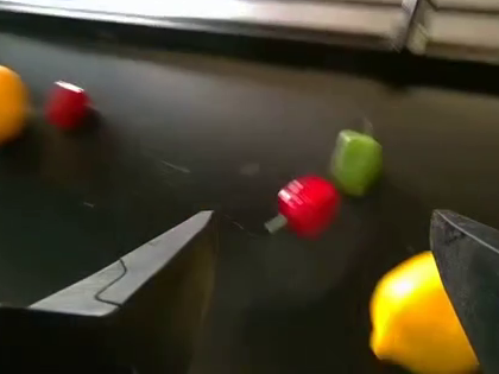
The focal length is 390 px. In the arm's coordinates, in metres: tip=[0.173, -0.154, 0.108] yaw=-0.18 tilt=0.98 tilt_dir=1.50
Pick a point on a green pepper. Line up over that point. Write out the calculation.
Green pepper: pixel (358, 160)
Going straight down, the gripper lands at: (351, 319)
Gap right in the picture ≈ 0.012 m
Gap up in the picture ≈ 0.086 m
Picture right, in the arm's axes = (cos(yaw), sin(yaw)) = (cos(-0.18), sin(-0.18)) = (0.984, -0.179)
Picture up, in the arm's axes = (-sin(yaw), cos(yaw)) = (0.179, 0.984)
Move = gap right × picture right + gap up × picture up = 0.012 × (0.984, -0.179) + 0.086 × (0.179, 0.984) = (0.027, 0.082) m
New position = tip + move = (0.173, -0.154) + (0.027, 0.082) = (0.200, -0.072) m
Length of the move = √(0.027² + 0.082²) = 0.086 m
Lined up before moving (within 0.02 m)? 0.086 ≥ 0.02, so no
